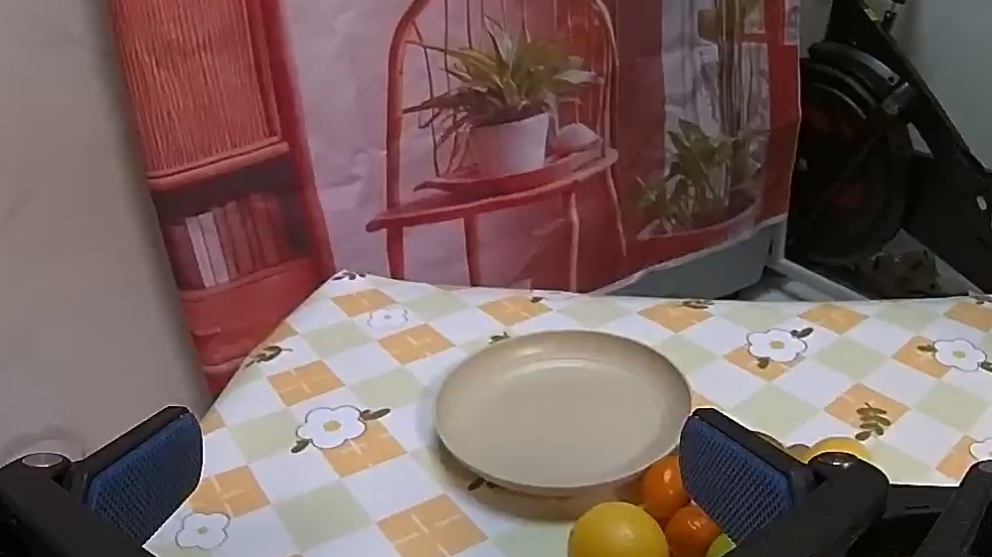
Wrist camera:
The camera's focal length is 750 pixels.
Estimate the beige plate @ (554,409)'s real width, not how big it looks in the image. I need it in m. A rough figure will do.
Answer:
about 0.20 metres
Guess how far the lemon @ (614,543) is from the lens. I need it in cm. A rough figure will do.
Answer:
about 39 centimetres
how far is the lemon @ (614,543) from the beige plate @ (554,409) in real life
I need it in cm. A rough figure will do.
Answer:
about 19 centimetres
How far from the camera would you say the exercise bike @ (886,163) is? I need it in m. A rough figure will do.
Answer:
about 1.35 metres
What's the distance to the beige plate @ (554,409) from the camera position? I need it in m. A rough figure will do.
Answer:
about 0.57 metres
